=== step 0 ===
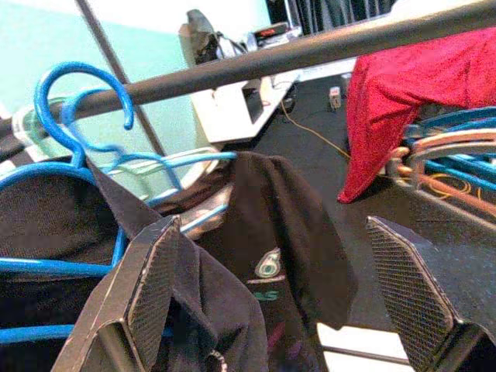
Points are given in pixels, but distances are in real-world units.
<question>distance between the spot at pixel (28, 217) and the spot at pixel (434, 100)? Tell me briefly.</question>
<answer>Around 106.6 centimetres.</answer>
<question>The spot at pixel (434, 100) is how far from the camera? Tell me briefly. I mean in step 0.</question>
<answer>Close to 94.7 centimetres.</answer>
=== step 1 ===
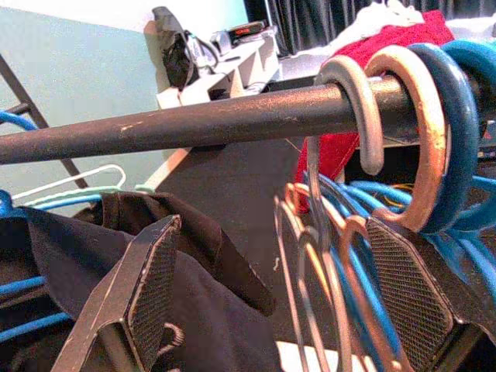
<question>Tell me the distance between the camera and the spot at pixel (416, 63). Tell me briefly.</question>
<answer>Maybe 8.8 centimetres.</answer>
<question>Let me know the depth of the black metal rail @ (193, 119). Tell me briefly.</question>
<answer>I'd estimate 11.1 centimetres.</answer>
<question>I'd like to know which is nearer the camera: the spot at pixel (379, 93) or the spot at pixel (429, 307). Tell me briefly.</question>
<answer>The spot at pixel (429, 307) is nearer the lens.</answer>
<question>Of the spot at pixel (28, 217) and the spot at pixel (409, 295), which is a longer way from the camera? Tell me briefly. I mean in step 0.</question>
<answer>The spot at pixel (28, 217) is further.</answer>
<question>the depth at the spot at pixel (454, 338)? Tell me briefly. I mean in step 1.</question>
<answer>Roughly 6.6 centimetres from the viewpoint.</answer>
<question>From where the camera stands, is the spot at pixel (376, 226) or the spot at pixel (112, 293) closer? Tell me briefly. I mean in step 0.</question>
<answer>Going with the spot at pixel (112, 293).</answer>
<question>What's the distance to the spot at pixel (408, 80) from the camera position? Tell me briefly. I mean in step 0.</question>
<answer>101.8 centimetres from the camera.</answer>
